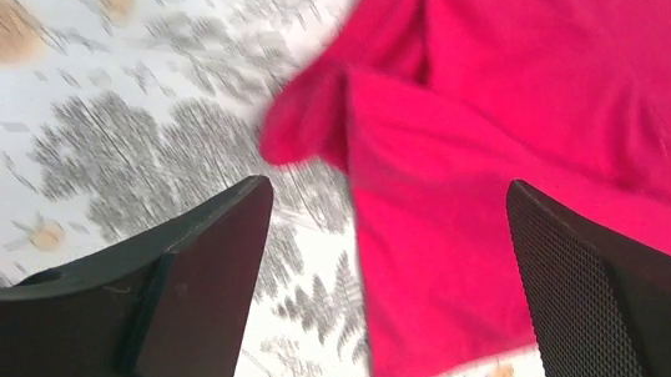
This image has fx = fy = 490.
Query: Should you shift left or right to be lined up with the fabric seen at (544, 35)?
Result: It's right for the fabric seen at (544, 35).
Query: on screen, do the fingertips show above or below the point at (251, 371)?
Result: In the photo, the fingertips are above the point at (251, 371).
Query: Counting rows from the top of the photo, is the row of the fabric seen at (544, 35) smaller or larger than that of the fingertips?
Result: The row number is smaller for the fabric seen at (544, 35).
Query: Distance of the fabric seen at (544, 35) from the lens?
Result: Estimated at 0.268 m.
